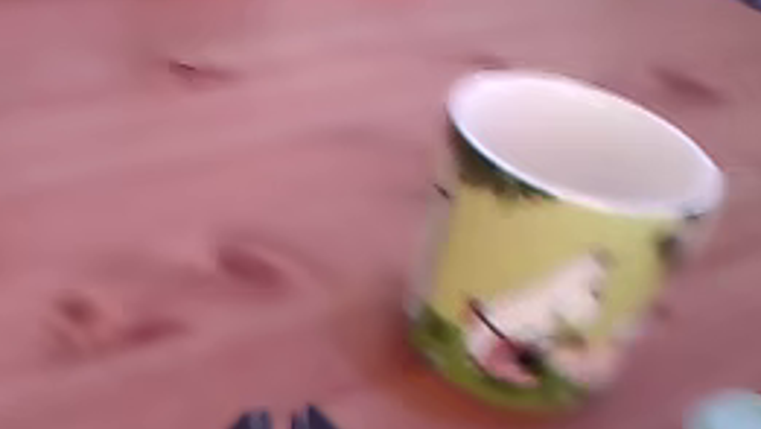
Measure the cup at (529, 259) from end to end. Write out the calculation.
Real size ≈ 10.9 cm
Edges: (466, 386), (612, 94)
Size in the image = √((612 − 466)² + (386 − 94)²) = 326 px
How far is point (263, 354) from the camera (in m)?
0.409
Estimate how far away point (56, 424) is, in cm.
36.3
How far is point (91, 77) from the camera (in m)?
0.550
